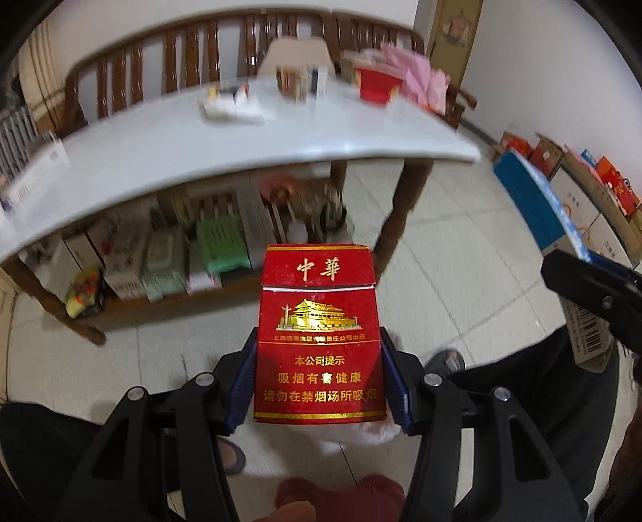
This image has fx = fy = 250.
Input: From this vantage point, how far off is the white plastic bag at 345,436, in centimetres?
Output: That's 33.1 cm.
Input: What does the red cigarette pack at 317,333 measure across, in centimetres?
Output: I'd put it at 5.4 cm.
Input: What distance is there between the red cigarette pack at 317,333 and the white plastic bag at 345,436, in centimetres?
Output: It comes to 33.3 cm.
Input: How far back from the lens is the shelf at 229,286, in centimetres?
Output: Roughly 53.1 cm from the viewpoint.
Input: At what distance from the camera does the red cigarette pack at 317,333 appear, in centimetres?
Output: About 10.4 cm.
